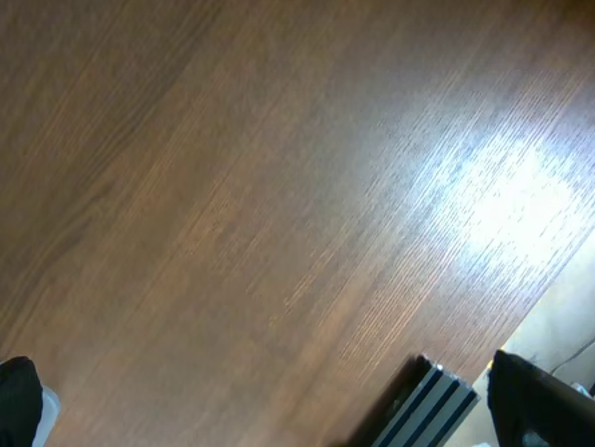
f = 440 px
Q: What's nearer the camera in this picture, the spot at pixel (591,287) or the spot at pixel (274,403)? Reply in plain English.
A: Between the spot at pixel (591,287) and the spot at pixel (274,403), the one closer to the camera is the spot at pixel (274,403).
Q: Distance between the spot at pixel (409,275) and the spot at pixel (274,403) please
Reply in plain English.
A: The 3D distance between the spot at pixel (409,275) and the spot at pixel (274,403) comes to 174 millimeters.
Q: What distance separates the spot at pixel (35,97) from the camera? Reply in plain English.
A: In camera coordinates, the spot at pixel (35,97) has a depth of 329 millimeters.
Q: In the actual world, the spot at pixel (591,287) is how far from the spot at pixel (35,97)? Reply in plain English.
A: The 3D distance between the spot at pixel (591,287) and the spot at pixel (35,97) comes to 1379 millimeters.
